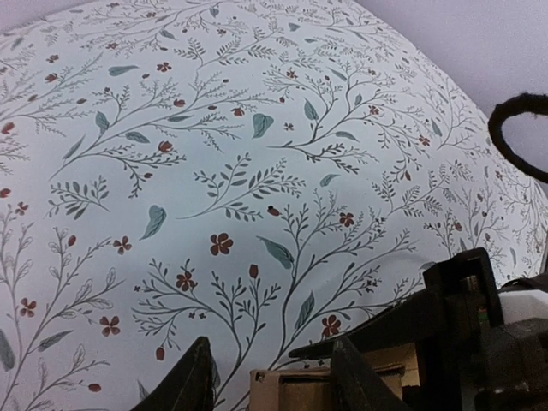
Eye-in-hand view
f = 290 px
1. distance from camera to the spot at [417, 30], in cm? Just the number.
51.8
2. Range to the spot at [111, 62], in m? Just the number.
0.259
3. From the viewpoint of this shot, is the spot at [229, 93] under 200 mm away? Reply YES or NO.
NO
